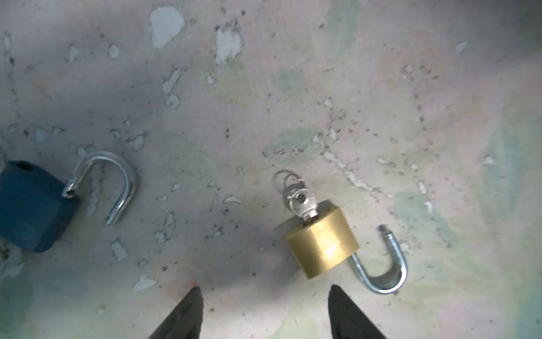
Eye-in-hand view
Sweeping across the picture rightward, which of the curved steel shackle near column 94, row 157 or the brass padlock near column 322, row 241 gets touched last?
The brass padlock.
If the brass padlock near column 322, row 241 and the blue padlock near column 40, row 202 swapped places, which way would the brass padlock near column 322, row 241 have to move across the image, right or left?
Left.
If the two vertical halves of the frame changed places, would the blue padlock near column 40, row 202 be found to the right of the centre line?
Yes.
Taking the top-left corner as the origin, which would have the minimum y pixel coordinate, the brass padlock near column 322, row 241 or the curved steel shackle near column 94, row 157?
The curved steel shackle.
